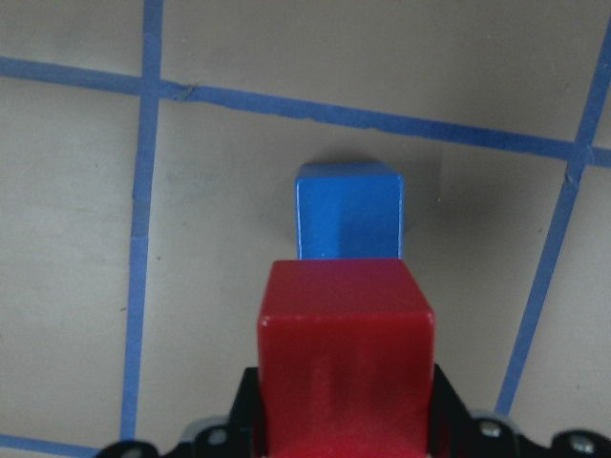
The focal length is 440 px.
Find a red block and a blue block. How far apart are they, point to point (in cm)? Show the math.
Red block: at (347, 324), depth ~ 12.2 cm
Blue block: at (348, 204), depth ~ 20.1 cm
Offset in the image plane ~ 3.9 cm
Depth offset = 20.1 - 12.2 = 7.9 cm
Distance = sqrt(offset in the image plane**2 + depth offset**2) = sqrt(3.9**2 + 7.9**2) = 8.8 cm
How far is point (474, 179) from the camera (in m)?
0.248
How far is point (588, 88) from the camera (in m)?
0.235
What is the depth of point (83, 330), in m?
0.275
